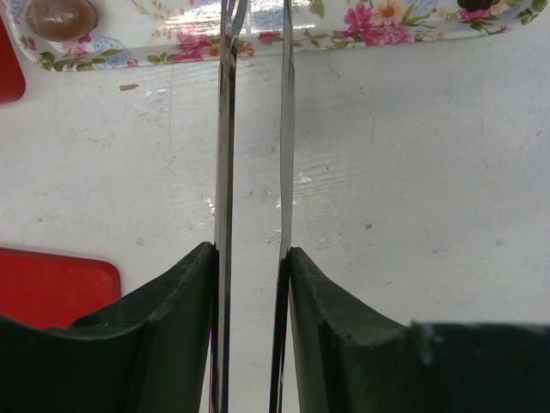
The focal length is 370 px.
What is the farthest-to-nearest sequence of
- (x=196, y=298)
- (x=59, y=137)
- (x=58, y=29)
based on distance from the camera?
1. (x=59, y=137)
2. (x=58, y=29)
3. (x=196, y=298)

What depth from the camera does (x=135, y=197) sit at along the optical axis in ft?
0.862

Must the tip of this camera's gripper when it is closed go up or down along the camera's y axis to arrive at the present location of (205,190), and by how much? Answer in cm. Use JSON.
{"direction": "up", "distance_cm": 3.0}

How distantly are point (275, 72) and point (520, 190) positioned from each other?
0.593 ft

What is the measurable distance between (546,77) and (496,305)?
16.4cm

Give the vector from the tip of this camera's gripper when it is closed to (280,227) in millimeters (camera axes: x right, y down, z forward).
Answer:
(13, -4, 118)

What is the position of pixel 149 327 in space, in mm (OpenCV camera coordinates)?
(-23, 22, 68)

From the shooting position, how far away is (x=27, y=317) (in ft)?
0.988

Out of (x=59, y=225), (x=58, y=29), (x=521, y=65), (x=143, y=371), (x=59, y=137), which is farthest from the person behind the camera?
(x=59, y=225)

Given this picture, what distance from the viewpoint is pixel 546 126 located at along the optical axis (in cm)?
23.6

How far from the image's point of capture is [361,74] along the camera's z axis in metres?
0.228

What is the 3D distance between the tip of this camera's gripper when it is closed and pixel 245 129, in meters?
0.117

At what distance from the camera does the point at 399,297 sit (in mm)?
286

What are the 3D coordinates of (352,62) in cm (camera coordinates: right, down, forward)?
(4.7, -8.7, 22.6)

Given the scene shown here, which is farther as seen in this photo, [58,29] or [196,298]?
[58,29]

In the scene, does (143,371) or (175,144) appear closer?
(143,371)

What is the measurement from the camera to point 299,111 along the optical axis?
0.780 ft

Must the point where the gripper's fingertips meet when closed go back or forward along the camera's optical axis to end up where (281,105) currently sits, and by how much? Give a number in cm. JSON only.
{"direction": "forward", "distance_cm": 8.4}

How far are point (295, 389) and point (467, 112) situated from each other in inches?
10.12

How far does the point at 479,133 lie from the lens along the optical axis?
23.9 centimetres

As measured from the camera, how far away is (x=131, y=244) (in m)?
0.277

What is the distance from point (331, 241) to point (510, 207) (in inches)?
4.85

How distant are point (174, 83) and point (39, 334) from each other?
219 mm

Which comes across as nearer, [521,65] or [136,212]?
[521,65]

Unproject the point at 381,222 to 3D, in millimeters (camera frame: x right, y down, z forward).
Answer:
(74, 11, 264)

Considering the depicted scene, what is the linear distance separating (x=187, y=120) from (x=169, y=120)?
0.47 inches

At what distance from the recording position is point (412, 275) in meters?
0.279
